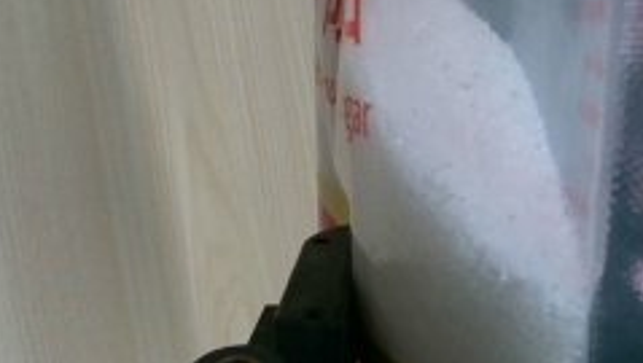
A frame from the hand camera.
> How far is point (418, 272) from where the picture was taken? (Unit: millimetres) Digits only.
70
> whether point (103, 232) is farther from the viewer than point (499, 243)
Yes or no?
yes
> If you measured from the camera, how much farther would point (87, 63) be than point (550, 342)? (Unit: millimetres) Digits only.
177
